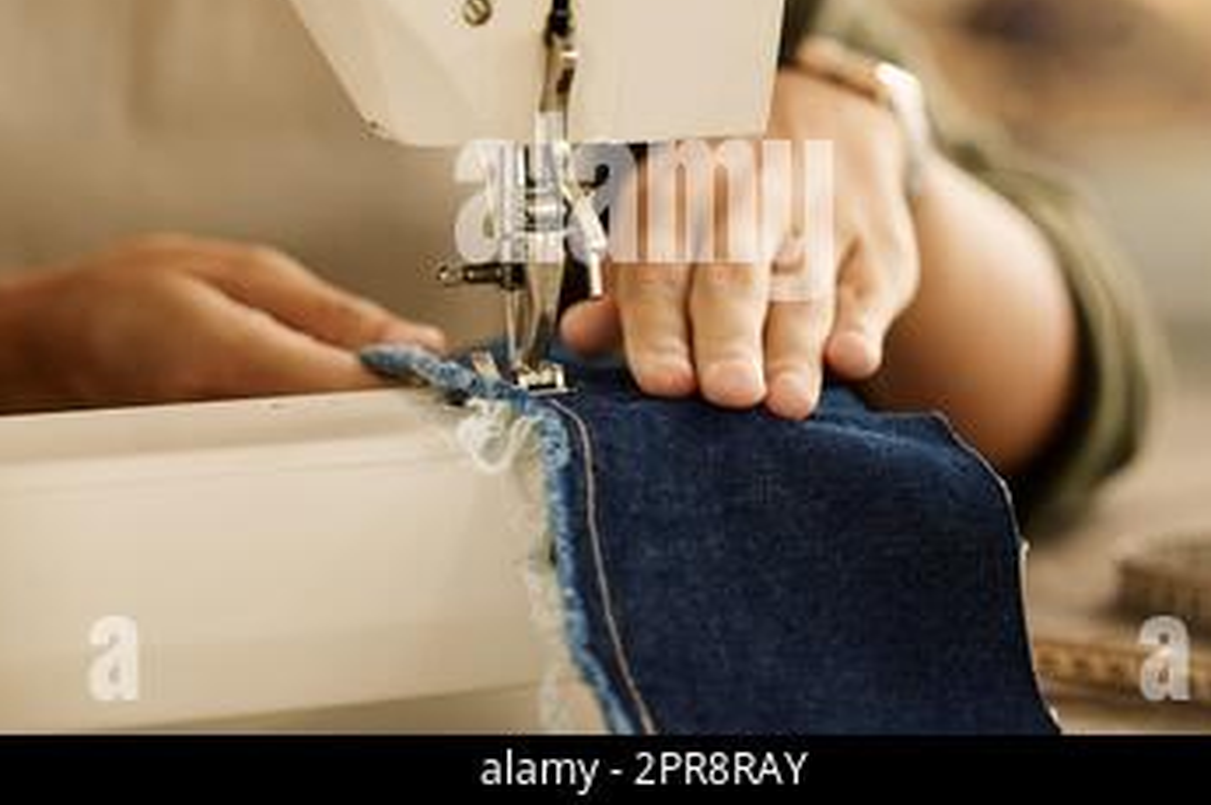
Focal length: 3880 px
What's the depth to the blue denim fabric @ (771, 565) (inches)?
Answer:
40.0 in
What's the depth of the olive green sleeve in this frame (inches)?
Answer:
54.4 in
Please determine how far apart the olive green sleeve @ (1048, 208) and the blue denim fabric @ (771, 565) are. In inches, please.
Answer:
15.5 in
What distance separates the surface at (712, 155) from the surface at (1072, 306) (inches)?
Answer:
9.4 in
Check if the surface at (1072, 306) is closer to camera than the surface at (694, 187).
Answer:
no
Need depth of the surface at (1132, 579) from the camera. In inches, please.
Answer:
48.3 in
